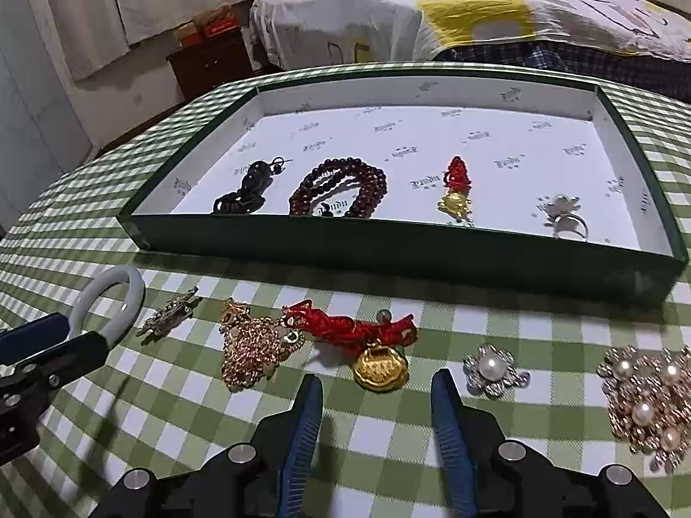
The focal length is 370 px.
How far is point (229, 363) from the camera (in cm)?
15.5
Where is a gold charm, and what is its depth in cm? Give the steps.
Position in the image: (380, 368)
Edges: (362, 352), (399, 387)
Size in the image = √((399 - 362)² + (387 - 352)²) = 51 px
Real size ≈ 2.0 cm
Depth = focal length · real size / size in the image = 370 · 2.0 / 51 = 14.5 cm
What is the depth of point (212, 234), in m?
0.186
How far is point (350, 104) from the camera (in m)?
0.314
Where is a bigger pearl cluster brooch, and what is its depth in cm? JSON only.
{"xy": [647, 392], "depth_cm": 10.9}
